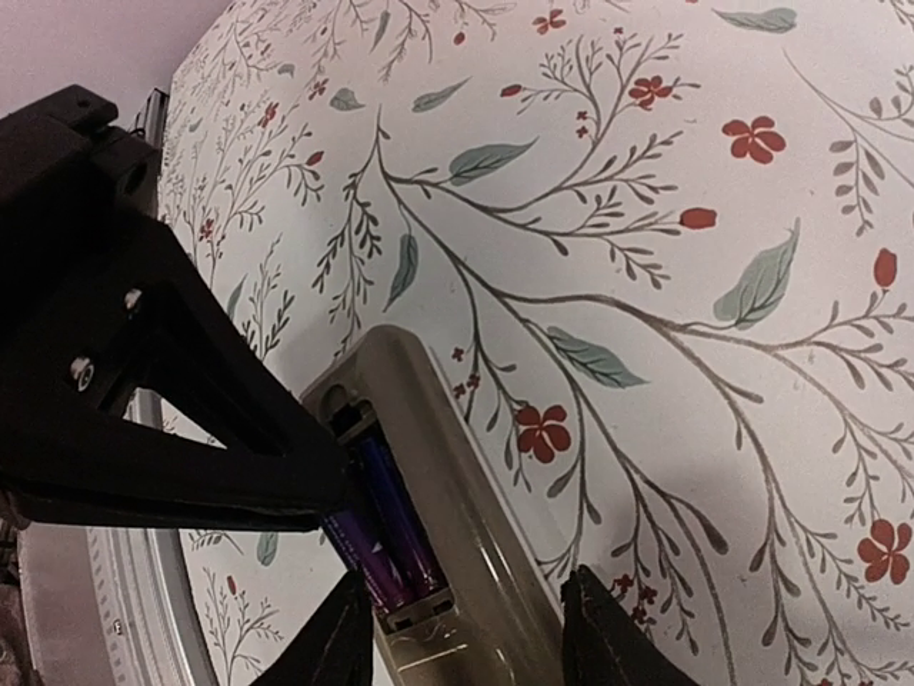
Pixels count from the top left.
Please give the three-axis offset from the jaws to the floral cloth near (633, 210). Answer in cm. right by 4.5, up by 6.7 and forward by 6.1
If the end effector wanted to touch the purple battery near (376, 472), how should it shift along each of its own axes? Answer in cm. left by 2.1, up by 0.9 and forward by 2.8
